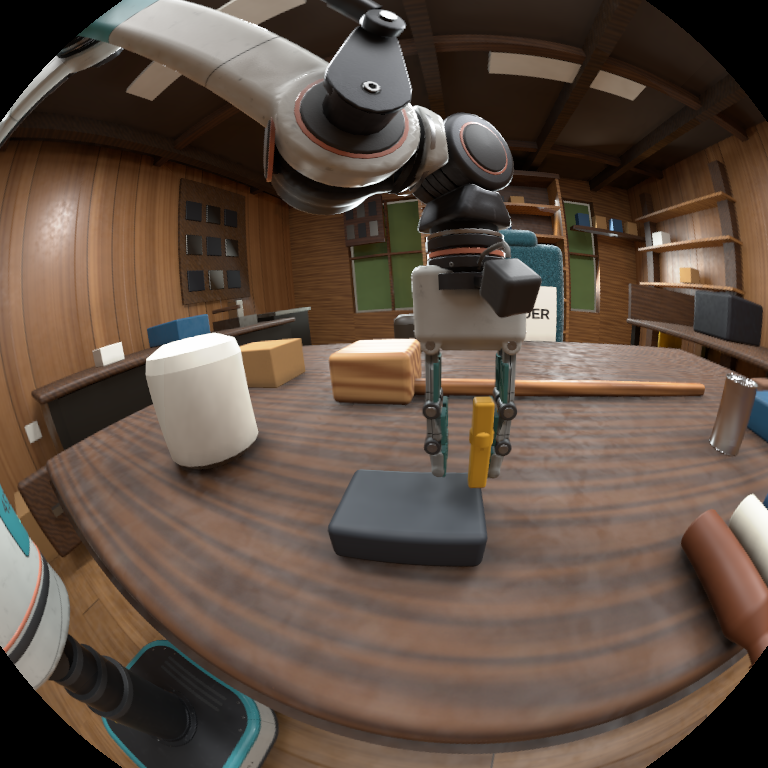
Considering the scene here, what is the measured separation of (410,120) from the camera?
0.12m

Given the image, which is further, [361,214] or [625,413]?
[361,214]

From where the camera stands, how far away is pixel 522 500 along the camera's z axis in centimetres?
28.0

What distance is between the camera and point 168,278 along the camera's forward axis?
2128 millimetres

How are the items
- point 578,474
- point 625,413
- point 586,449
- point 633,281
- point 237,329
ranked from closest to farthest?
point 578,474 < point 586,449 < point 625,413 < point 237,329 < point 633,281

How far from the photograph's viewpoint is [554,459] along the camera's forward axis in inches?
13.52

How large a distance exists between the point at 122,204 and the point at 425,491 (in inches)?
126.31

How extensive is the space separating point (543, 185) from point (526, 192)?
10.86 inches

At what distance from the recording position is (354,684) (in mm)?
110

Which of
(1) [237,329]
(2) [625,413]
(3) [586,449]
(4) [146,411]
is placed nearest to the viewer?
(3) [586,449]

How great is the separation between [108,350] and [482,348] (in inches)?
82.06

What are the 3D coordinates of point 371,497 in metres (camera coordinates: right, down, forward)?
(-0.012, 0.110, 0.256)

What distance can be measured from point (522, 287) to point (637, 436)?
465mm

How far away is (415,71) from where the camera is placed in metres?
1.19

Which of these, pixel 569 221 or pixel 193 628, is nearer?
pixel 193 628

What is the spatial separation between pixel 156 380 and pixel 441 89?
2645mm

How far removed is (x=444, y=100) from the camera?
157.6 cm

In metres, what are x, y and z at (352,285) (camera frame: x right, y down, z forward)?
(-0.510, -1.594, 4.325)

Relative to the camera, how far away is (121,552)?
0.606ft

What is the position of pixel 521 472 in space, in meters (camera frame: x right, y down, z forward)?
(0.184, 0.118, 0.330)

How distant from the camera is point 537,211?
2.76m

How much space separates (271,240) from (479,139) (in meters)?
4.56

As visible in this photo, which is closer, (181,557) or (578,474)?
(181,557)
